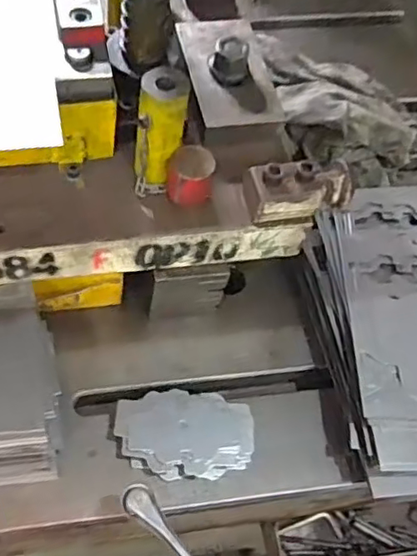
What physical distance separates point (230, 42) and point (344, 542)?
641 millimetres

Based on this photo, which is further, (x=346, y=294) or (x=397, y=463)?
(x=346, y=294)

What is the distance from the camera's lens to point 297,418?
0.60 metres

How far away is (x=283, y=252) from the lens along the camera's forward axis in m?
0.60

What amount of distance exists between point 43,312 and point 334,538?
521mm

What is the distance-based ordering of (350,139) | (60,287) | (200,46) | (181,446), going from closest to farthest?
(181,446)
(60,287)
(200,46)
(350,139)

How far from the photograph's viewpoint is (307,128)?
0.79 m

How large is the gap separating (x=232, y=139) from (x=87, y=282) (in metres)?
0.20

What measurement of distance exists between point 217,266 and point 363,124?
0.31m

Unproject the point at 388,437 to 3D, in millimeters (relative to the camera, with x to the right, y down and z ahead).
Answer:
(162, 147, 541)

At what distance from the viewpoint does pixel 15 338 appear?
0.50 metres

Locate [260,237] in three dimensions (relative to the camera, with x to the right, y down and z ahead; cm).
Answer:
(4.6, -3.5, 57.1)

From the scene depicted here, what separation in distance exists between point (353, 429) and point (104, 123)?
0.37 m

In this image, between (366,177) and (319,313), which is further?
(366,177)

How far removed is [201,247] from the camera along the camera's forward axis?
1.836ft

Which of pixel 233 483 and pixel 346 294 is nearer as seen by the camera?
pixel 233 483

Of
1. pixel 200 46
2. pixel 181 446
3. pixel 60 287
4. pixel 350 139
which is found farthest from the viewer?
pixel 350 139

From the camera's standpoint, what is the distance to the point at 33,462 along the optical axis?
0.51 metres

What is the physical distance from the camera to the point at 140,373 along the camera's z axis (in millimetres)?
597

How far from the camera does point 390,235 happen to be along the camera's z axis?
2.223ft

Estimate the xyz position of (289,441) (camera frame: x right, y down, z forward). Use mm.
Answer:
(81, 166, 586)

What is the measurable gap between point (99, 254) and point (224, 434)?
0.683 feet

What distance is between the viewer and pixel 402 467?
533 millimetres
